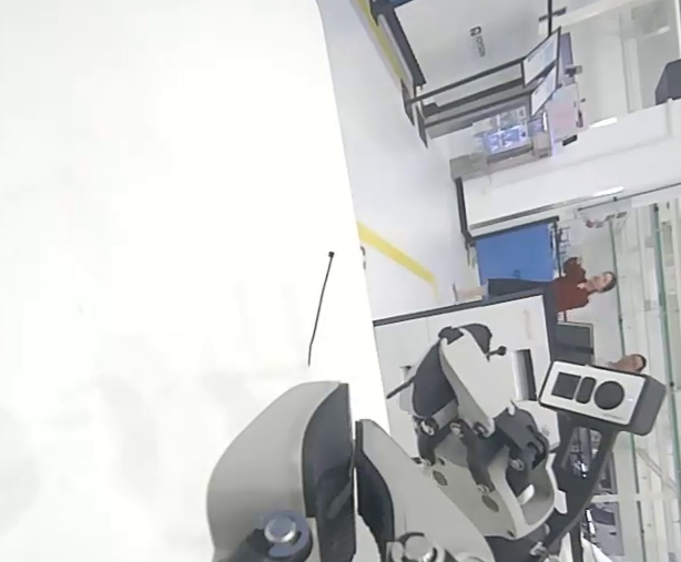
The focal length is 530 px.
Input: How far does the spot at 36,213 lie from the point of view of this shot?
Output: 24.2 centimetres
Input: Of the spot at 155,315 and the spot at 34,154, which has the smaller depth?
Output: the spot at 34,154
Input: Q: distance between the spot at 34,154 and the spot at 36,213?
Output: 2.8 centimetres
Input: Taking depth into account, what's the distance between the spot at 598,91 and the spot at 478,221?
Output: 157.6 centimetres
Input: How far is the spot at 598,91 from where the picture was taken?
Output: 477.6 centimetres
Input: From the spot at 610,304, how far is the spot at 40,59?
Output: 504.9 centimetres
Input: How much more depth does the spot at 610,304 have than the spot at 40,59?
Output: 432.6 centimetres
